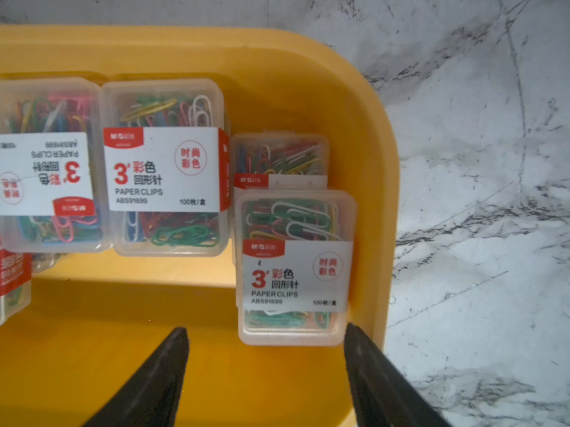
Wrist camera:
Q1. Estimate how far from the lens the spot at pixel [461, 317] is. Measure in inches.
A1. 6.9 inches.

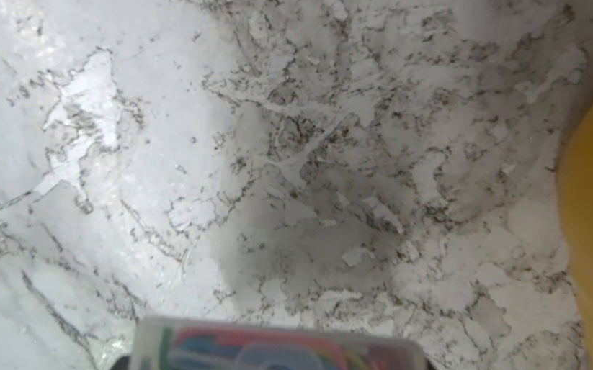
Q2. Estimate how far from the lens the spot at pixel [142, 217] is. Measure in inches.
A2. 5.8 inches.

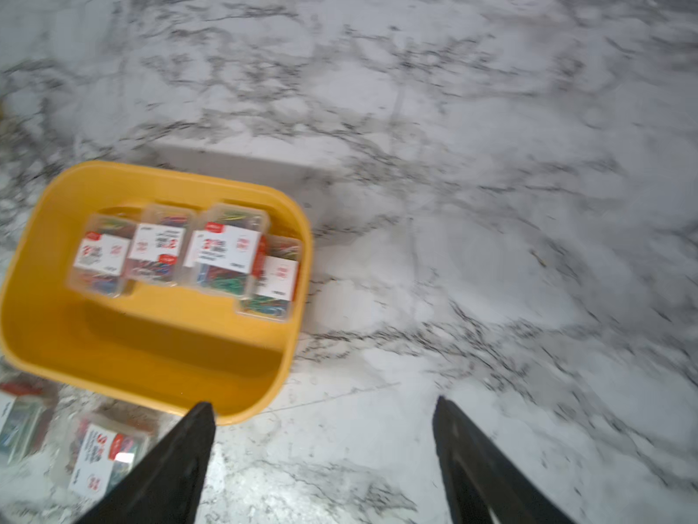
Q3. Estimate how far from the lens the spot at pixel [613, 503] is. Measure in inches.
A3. 9.6 inches.

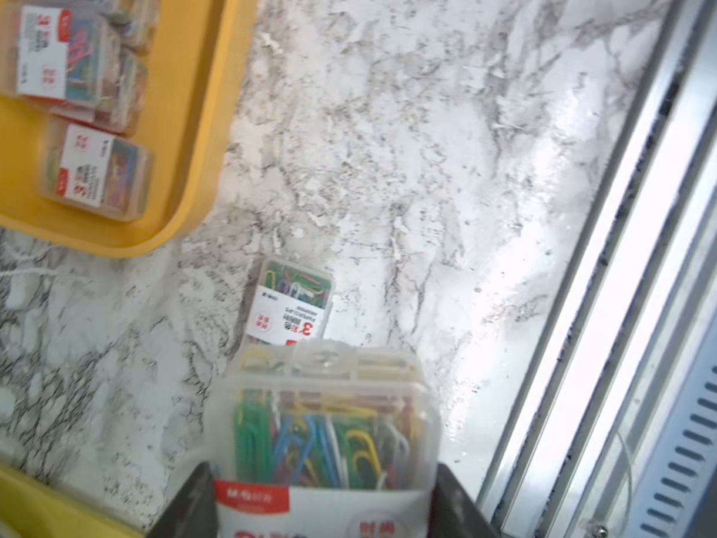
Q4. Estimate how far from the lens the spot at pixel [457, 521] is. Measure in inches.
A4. 2.9 inches.

